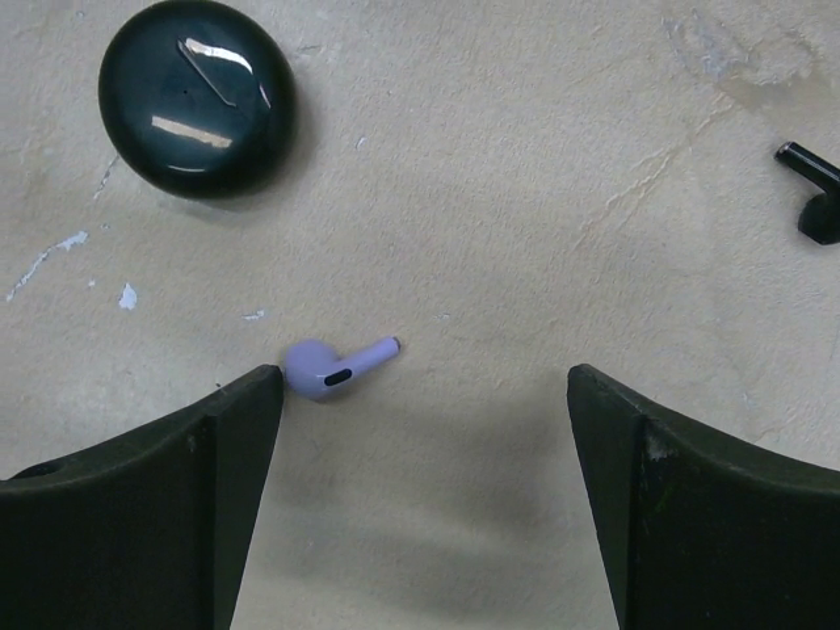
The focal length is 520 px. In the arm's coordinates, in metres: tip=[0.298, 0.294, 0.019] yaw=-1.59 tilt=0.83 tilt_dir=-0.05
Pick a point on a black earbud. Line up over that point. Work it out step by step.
Black earbud: pixel (819, 201)
Going straight down, the gripper lands at: (424, 373)
Error right in the image ≈ 0.118 m
Error up in the image ≈ 0.051 m
Image right, in the arm's axes = (cos(yaw), sin(yaw)) = (cos(-1.59), sin(-1.59)) = (-0.019, -1.000)
Image up, in the arm's axes = (-sin(yaw), cos(yaw)) = (1.000, -0.019)
Move = error right × image right + error up × image up = 0.118 × (-0.019, -1.000) + 0.051 × (1.000, -0.019) = (0.049, -0.119) m
Target = tip + move = (0.298, 0.294) + (0.049, -0.119) = (0.347, 0.175) m
Length of the move = √(0.049² + (-0.119)²) = 0.129 m
Lined up before moving (within 0.02 m)? 0.129 ≥ 0.02, so no
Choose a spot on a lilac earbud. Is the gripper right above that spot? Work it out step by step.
Lilac earbud: pixel (335, 368)
Going straight down, the gripper lands at: (424, 373)
Error right in the image ≈ -0.025 m
Error up in the image ≈ 0.005 m
Image right, in the arm's axes = (cos(yaw), sin(yaw)) = (cos(-1.59), sin(-1.59)) = (-0.019, -1.000)
Image up, in the arm's axes = (-sin(yaw), cos(yaw)) = (1.000, -0.019)
Move = error right × image right + error up × image up = -0.025 × (-0.019, -1.000) + 0.005 × (1.000, -0.019) = (0.005, 0.025) m
Target = tip + move = (0.298, 0.294) + (0.005, 0.025) = (0.303, 0.319) m
Length of the move = √(0.005² + 0.025²) = 0.025 m
Lined up (within 0.02 m)? 0.025 ≥ 0.02, so no
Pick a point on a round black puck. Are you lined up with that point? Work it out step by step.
Round black puck: pixel (198, 93)
Going straight down, the gripper lands at: (424, 373)
Error right in the image ≈ -0.054 m
Error up in the image ≈ 0.074 m
Image right, in the arm's axes = (cos(yaw), sin(yaw)) = (cos(-1.59), sin(-1.59)) = (-0.019, -1.000)
Image up, in the arm's axes = (-sin(yaw), cos(yaw)) = (1.000, -0.019)
Move = error right × image right + error up × image up = -0.054 × (-0.019, -1.000) + 0.074 × (1.000, -0.019) = (0.075, 0.053) m
Target = tip + move = (0.298, 0.294) + (0.075, 0.053) = (0.373, 0.347) m
Length of the move = √(0.075² + 0.053²) = 0.092 m
Lined up (within 0.02 m)? 0.092 ≥ 0.02, so no
